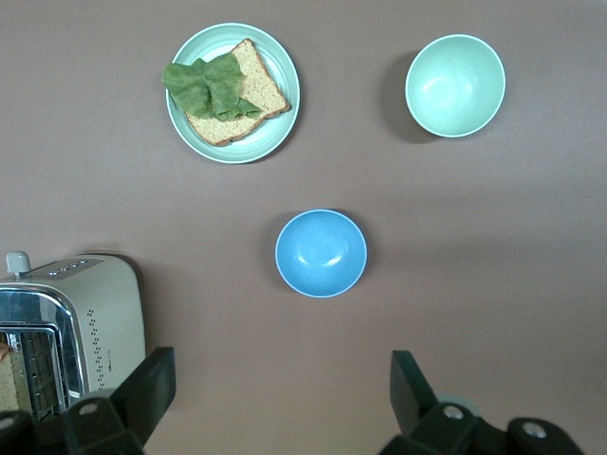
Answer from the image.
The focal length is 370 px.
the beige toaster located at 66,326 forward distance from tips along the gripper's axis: 10.9 in
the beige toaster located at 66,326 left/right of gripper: left
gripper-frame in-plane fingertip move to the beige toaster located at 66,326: 11.2 in to the left, then 3.1 in down
